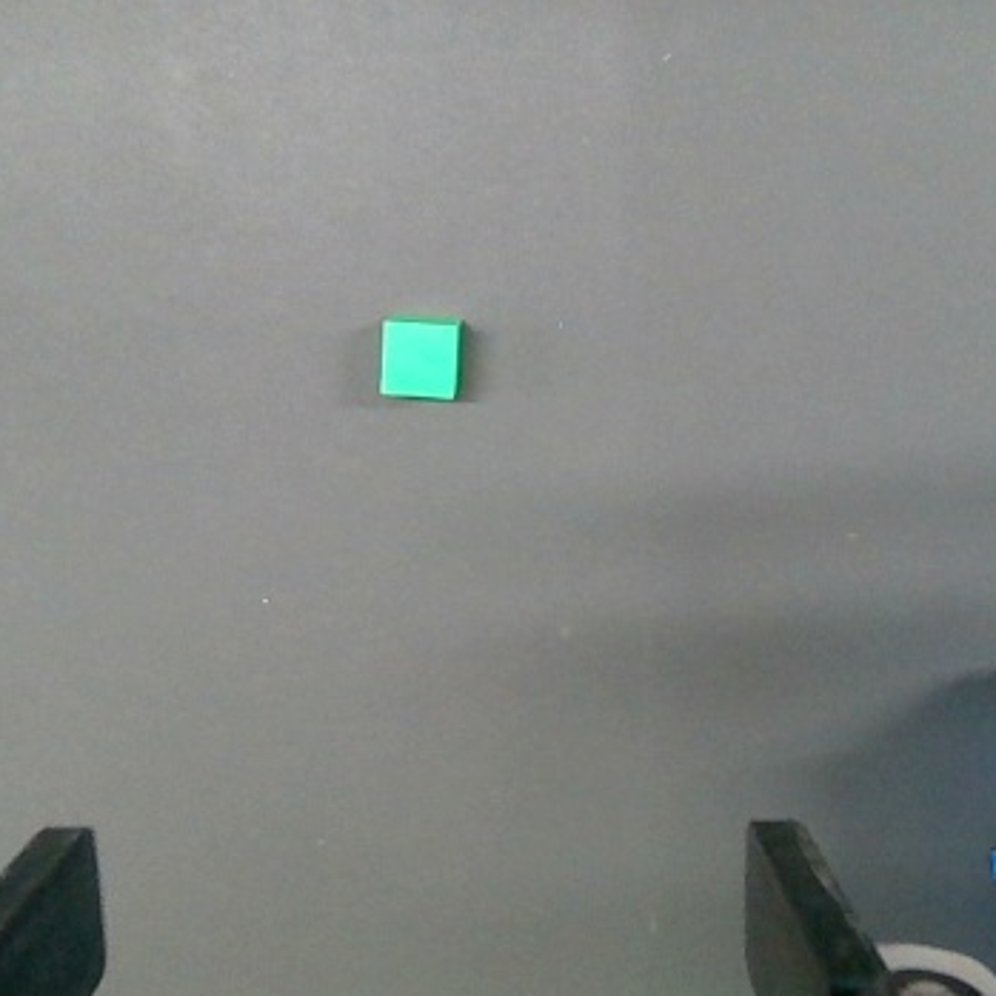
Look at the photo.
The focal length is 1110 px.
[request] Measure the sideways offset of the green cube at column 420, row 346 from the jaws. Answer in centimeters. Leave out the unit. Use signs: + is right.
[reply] -3
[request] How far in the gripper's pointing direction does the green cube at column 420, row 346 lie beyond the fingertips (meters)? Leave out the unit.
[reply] 0.37
